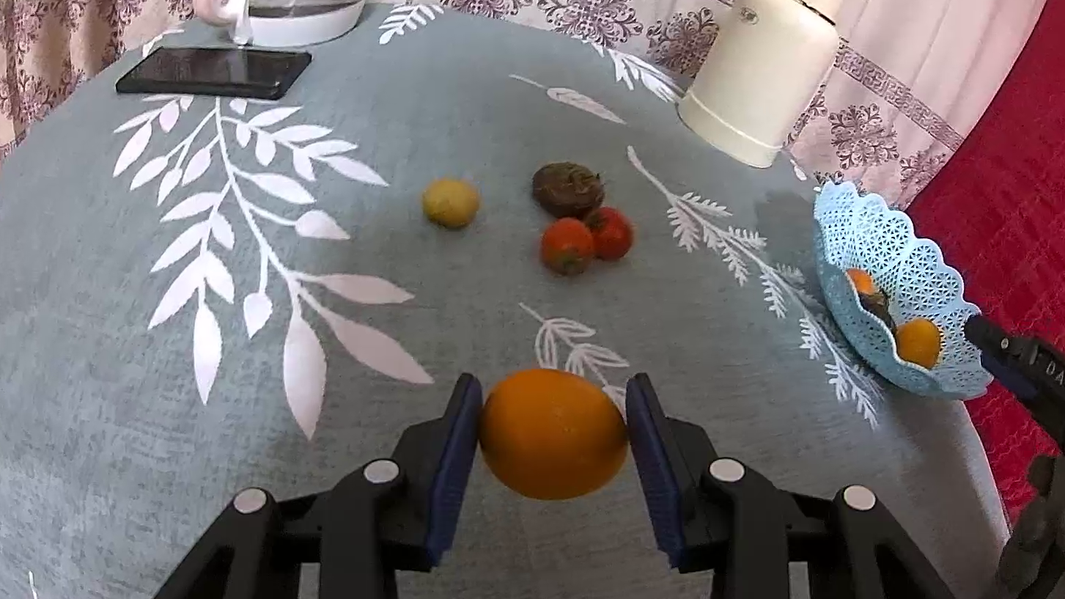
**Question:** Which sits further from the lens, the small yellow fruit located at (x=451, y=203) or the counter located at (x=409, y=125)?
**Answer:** the counter

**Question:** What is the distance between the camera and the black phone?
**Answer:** about 247 mm

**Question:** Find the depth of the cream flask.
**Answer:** about 361 mm

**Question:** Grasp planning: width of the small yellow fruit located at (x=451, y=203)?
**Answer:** about 29 mm

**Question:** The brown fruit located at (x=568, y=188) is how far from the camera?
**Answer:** about 255 mm

